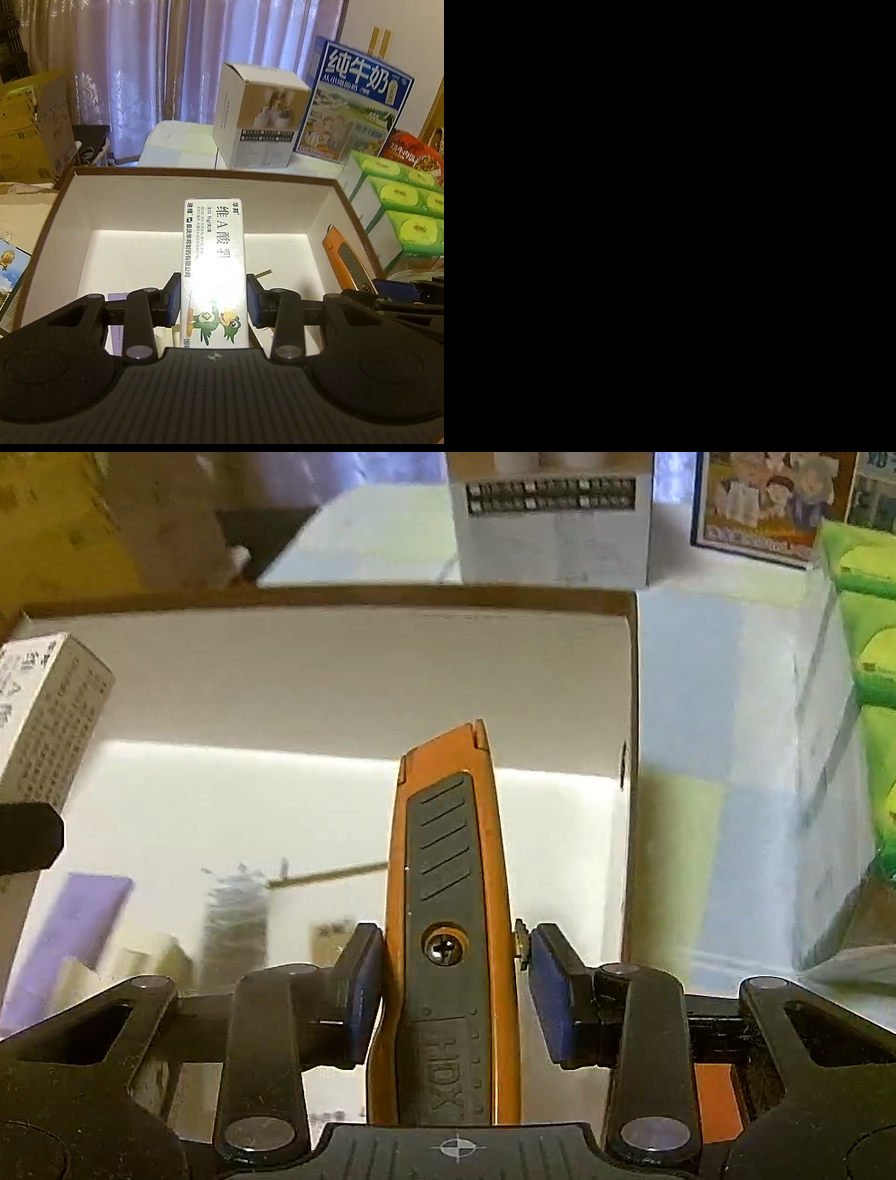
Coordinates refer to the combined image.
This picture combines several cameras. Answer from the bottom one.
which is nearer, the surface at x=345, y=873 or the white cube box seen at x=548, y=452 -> Looking at the surface at x=345, y=873 and the white cube box seen at x=548, y=452, the camera sits closer to the surface at x=345, y=873.
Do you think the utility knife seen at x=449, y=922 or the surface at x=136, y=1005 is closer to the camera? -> Of the utility knife seen at x=449, y=922 and the surface at x=136, y=1005, the camera is closer to the surface at x=136, y=1005.
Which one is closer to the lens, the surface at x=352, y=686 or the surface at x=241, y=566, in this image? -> The nearer to the camera, of the surface at x=352, y=686 and the surface at x=241, y=566, is the surface at x=352, y=686.
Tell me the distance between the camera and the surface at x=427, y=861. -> In this image, the depth of the surface at x=427, y=861 is roughly 15cm.
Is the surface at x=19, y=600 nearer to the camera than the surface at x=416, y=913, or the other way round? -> Looking at the surface at x=416, y=913 and the surface at x=19, y=600, what sits nearer the lens is the surface at x=416, y=913.
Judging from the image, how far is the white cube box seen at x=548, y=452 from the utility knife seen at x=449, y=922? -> The estimated distance from the utility knife seen at x=449, y=922 to the white cube box seen at x=548, y=452 is 34cm.
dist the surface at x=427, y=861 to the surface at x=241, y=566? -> The surface at x=241, y=566 lies at a distance from the surface at x=427, y=861 of about 128cm.
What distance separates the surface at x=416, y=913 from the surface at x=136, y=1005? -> Measured in 3D, the distance from the surface at x=416, y=913 to the surface at x=136, y=1005 is 7cm.
